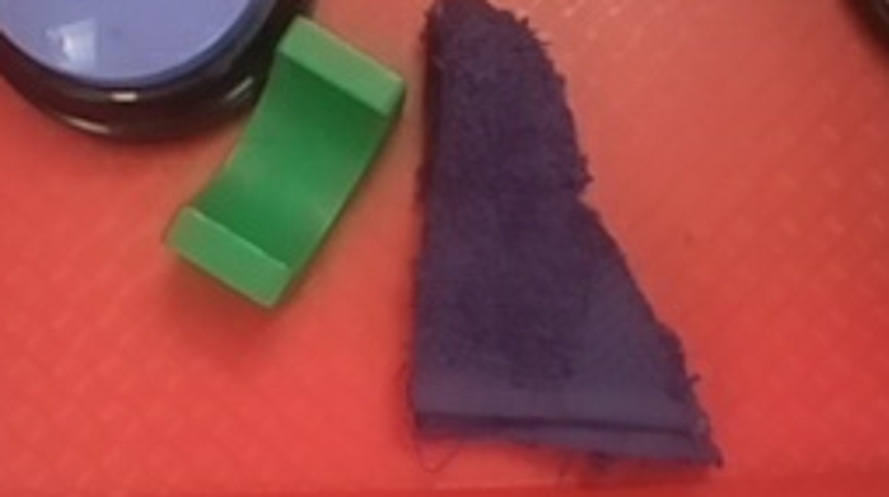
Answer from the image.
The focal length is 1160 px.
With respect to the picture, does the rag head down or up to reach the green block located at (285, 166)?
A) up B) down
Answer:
A)
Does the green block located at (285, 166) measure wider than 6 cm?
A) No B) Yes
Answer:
A)
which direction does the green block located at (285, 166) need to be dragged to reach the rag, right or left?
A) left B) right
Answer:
B)
